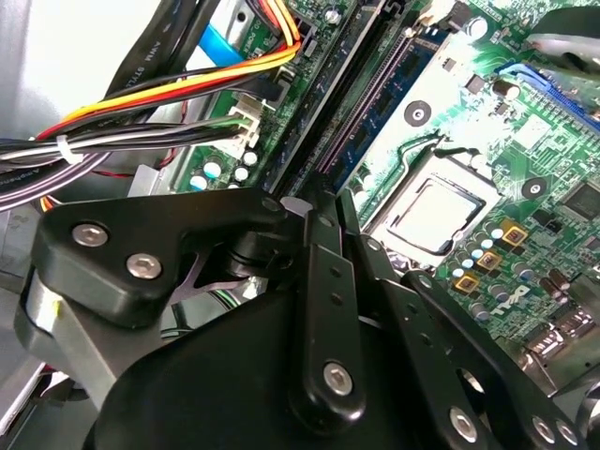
Compute the depth of pixel (x=39, y=256) in camera coordinates. A rough figure will do.
Answer:
7 centimetres.
What is the distance between pixel (x=39, y=256) and pixel (x=432, y=71), measured point to point? A rough figure will do.
Answer:
15 centimetres.
Which one's nearer, pixel (x=502, y=269) or pixel (x=439, y=292)?
Answer:
Pixel (x=439, y=292).
